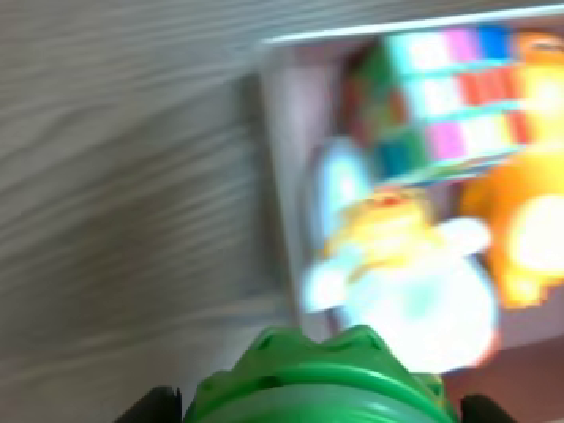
Operator: Could you check if point <556, 196> is closer to the camera than 500 millimeters? Return a boolean.
Robot: true
Operator: Please report the distance between the lens and point <89, 226>. Report lengths in millimeters.
Robot: 279 millimeters
Operator: What depth would a depth sensor at the camera report for point <131, 253>? Report lengths in millimeters.
Robot: 283 millimeters
Operator: From this vantage point, how far off is point <353, 202>? Report lengths in millimeters.
Robot: 251 millimeters
